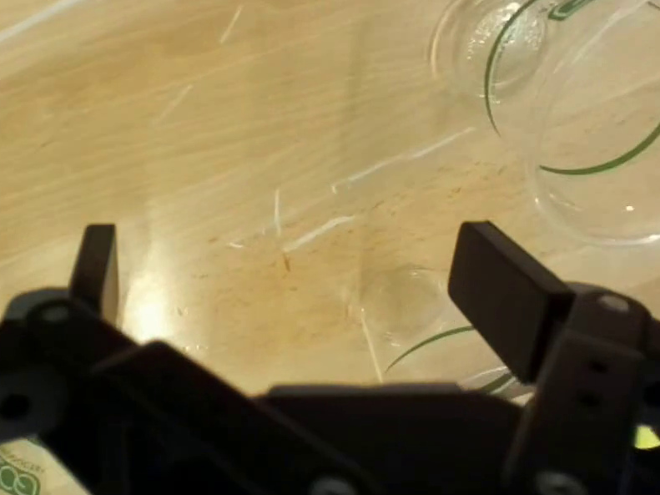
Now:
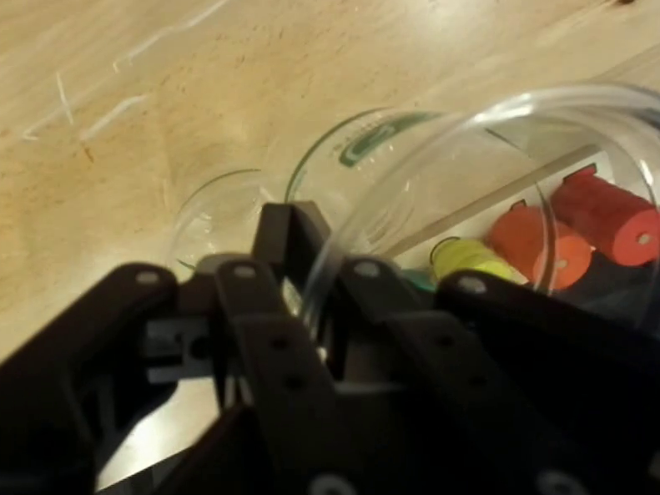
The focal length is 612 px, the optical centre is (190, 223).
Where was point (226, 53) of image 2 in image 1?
[443, 184]
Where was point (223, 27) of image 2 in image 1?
[446, 160]
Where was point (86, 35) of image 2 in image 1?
[313, 158]
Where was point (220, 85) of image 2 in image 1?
[429, 212]
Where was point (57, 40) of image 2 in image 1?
[285, 160]
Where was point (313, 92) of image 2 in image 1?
[516, 224]
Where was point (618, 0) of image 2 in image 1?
out of view
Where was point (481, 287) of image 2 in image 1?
on the gripper
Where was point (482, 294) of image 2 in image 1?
on the gripper
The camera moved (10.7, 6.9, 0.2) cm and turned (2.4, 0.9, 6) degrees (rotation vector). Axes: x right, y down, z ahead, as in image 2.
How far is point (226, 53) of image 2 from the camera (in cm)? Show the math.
In image 1: (443, 184)
Lens distortion: small
With the camera's turn undone = (443, 184) rotated by (-2.4, -0.9, -6) degrees = (427, 184)
Parallax in x = 427 - 226 = 201 px
Pixels from centre = 427 - 190 = 237 px
Depth = (focal length * move right - pixels from centre * move ahead) / parallax = (612 * 10.7 - 237 * 0.2) / 201 = (6548.4 - 47.4) / 201 = 6501 / 201 = 32.3 cm
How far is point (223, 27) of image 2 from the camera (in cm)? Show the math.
In image 1: (446, 160)
Lens distortion: small
With the camera's turn undone = (446, 160) rotated by (-2.4, -0.9, -6) degrees = (427, 160)
Parallax in x = 427 - 223 = 204 px
Pixels from centre = 427 - 190 = 237 px
Depth = (focal length * move right - pixels from centre * move ahead) / parallax = (612 * 10.7 - 237 * 0.2) / 204 = (6548.4 - 47.4) / 204 = 6501 / 204 = 31.9 cm
